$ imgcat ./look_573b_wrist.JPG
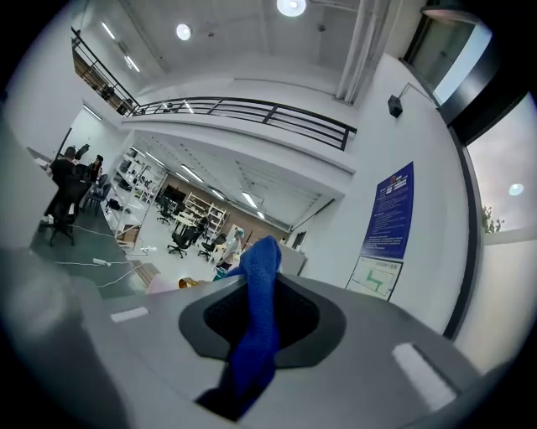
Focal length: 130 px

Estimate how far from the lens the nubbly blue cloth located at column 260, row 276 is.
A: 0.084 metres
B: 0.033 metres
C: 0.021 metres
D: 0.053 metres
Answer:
A
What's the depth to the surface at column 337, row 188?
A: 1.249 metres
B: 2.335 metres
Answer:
A
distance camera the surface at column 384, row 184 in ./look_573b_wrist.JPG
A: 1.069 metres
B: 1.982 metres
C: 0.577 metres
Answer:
C
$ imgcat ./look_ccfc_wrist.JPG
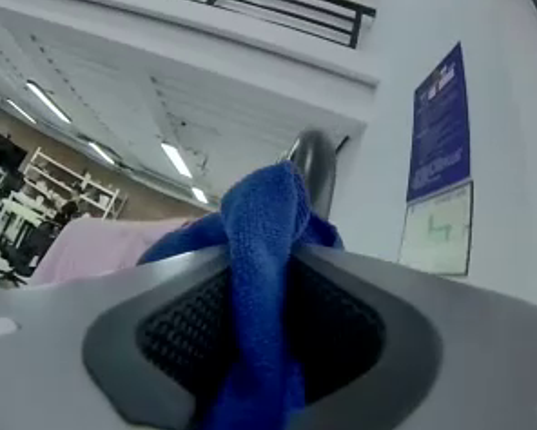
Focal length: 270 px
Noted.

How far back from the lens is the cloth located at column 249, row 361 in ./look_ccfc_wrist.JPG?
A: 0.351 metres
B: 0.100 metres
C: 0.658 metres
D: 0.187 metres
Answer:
B
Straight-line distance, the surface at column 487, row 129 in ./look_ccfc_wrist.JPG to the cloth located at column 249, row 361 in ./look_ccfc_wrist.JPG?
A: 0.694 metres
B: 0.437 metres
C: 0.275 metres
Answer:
A
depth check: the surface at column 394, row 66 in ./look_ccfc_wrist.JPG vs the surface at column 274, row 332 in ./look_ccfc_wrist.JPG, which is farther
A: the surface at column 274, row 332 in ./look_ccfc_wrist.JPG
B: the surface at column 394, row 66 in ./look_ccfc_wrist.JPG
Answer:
B
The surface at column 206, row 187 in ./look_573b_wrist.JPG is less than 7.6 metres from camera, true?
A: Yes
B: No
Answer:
A
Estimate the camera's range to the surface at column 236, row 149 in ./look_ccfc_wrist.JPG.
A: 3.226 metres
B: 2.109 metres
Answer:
A
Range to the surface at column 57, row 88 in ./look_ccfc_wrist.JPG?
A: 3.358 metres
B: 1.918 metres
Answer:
A
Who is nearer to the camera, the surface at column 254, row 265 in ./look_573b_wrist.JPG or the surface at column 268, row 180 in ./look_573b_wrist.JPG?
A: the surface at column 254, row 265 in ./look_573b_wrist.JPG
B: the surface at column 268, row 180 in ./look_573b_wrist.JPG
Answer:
A
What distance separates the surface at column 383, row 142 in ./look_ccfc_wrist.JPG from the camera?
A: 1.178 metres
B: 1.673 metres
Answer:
A
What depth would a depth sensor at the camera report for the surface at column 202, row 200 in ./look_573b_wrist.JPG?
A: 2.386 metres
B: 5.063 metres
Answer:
B
